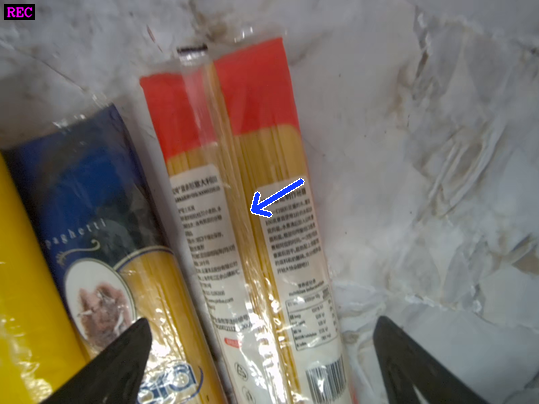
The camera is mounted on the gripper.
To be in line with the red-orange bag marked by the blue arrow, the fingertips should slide 0.007 meters left.
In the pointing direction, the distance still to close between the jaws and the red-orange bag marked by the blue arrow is 0.053 meters.
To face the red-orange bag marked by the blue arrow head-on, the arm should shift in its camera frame up.
